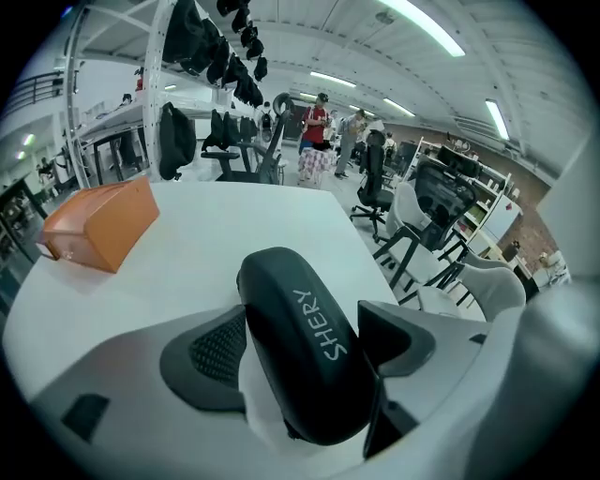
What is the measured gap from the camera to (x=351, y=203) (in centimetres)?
226.3

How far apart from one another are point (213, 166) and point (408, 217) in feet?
4.53

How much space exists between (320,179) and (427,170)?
67.12 inches

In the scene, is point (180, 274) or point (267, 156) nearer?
point (180, 274)

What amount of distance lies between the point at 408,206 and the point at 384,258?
0.68 metres

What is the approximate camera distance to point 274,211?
0.924ft

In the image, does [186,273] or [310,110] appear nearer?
[186,273]

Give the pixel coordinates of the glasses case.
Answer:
(306, 346)

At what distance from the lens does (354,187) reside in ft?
9.76

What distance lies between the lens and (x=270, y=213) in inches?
10.80

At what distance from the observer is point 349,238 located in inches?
10.26

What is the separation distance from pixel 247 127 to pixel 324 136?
149.7 cm

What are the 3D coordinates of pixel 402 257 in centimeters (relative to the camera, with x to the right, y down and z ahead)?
(62.1, 12.5, 76.4)

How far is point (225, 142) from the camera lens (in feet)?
2.59

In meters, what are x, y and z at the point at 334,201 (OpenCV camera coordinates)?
(0.088, -0.098, 0.372)

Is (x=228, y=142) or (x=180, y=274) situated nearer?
(x=180, y=274)

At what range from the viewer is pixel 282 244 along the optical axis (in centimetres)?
21.8

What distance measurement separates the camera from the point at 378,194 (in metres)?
1.50
